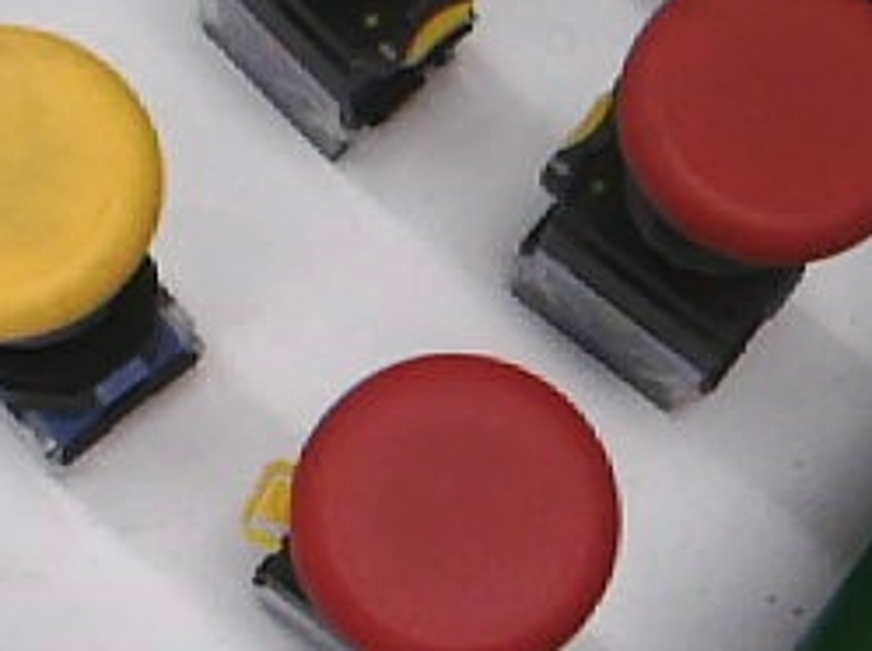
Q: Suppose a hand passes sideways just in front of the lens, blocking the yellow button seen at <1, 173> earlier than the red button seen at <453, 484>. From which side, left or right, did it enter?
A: Left.
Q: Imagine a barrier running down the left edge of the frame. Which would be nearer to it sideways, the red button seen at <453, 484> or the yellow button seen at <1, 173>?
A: The yellow button.
